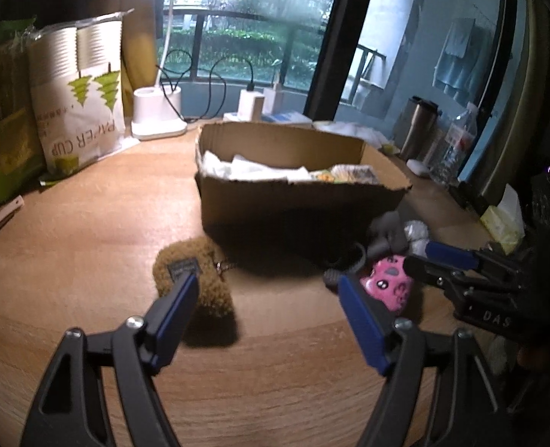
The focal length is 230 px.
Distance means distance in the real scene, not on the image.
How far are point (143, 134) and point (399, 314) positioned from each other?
44.3 cm

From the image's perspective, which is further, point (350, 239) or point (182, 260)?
point (350, 239)

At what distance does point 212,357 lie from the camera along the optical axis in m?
0.148

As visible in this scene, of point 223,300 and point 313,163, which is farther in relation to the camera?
point 313,163

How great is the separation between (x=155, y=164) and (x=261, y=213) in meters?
0.182

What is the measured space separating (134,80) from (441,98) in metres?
2.054

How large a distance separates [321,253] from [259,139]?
0.573 feet

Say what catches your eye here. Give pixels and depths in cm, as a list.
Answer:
- brown plush (214,291): 16.0 cm

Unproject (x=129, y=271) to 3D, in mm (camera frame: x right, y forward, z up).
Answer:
(-129, 176, -44)

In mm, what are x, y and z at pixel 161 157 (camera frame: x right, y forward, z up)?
(-169, 308, 97)

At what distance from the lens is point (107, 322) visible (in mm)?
138

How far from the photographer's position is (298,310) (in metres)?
0.193

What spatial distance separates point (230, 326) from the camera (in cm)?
16.9

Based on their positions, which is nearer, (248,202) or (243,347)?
(243,347)

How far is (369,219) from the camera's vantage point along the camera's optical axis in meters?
0.244

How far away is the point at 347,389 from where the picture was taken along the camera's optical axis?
0.147m

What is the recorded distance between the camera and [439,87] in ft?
4.301

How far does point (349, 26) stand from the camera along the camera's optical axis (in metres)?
0.405
